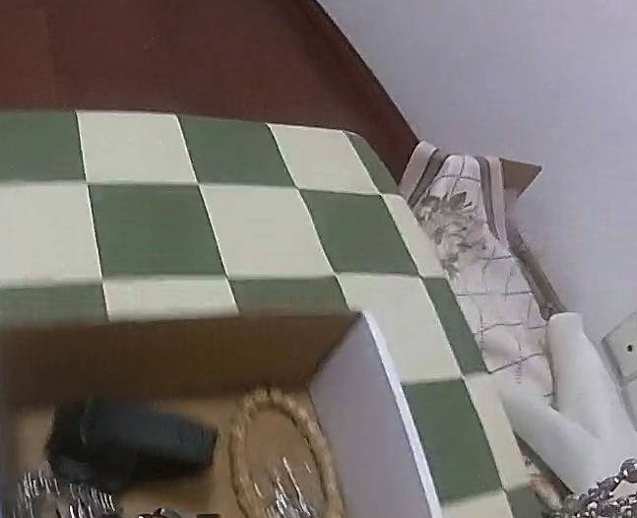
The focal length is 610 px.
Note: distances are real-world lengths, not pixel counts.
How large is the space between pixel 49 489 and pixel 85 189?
200 millimetres

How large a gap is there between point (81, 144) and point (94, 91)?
858 millimetres

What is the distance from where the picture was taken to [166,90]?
124.3 centimetres

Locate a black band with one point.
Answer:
(131, 439)

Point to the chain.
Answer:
(599, 500)

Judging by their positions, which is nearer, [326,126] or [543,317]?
[543,317]

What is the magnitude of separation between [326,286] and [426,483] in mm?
173

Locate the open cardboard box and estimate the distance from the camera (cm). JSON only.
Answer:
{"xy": [387, 434], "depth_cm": 27.2}

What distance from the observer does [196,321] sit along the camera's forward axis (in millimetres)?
252

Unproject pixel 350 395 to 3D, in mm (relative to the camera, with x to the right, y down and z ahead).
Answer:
(17, 68, 301)

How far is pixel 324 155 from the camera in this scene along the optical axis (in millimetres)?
491

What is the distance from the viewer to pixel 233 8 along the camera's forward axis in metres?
1.628

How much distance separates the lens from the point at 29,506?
22.6 cm

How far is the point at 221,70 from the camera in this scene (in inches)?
53.97

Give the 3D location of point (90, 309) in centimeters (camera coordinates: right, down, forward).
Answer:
(-12.3, 2.6, 31.0)

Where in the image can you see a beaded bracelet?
(284,484)

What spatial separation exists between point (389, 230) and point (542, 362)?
445 mm

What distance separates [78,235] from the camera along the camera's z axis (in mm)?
339

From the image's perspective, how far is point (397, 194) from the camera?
0.499 m

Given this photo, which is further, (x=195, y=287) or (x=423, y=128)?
(x=423, y=128)

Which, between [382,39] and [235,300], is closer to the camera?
[235,300]
